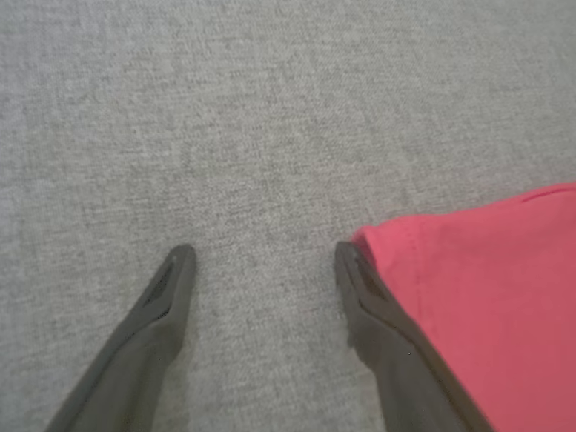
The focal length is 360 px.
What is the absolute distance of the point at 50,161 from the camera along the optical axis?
0.288 ft

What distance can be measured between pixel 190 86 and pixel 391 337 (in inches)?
3.39

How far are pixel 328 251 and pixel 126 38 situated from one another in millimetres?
86

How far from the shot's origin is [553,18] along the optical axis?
177mm

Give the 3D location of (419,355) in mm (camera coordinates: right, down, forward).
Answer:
(25, 27, 71)

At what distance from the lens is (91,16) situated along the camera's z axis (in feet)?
0.335

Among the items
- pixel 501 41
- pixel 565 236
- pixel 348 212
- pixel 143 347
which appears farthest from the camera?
pixel 501 41

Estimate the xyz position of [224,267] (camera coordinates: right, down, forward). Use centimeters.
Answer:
(-1.7, 1.4, 9.5)

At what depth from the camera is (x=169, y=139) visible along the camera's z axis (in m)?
0.099

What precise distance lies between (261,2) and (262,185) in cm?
6.6

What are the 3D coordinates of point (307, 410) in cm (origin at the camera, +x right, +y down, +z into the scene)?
(0.5, 5.1, 9.4)

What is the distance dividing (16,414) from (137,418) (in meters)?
0.033

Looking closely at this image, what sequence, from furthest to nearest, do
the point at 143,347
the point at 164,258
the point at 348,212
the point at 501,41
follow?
1. the point at 501,41
2. the point at 348,212
3. the point at 164,258
4. the point at 143,347

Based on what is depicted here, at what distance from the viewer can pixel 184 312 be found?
82 millimetres

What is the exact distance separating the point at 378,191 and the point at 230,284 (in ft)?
0.181

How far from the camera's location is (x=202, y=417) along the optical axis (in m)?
0.085

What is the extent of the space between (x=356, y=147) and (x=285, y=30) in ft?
0.153

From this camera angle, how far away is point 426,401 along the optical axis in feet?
0.207

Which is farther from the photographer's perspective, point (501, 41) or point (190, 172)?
point (501, 41)

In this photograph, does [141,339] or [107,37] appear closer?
[141,339]

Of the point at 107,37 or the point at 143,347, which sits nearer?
the point at 143,347

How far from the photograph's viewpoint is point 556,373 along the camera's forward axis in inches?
4.64

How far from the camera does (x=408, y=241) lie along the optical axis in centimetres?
11.3
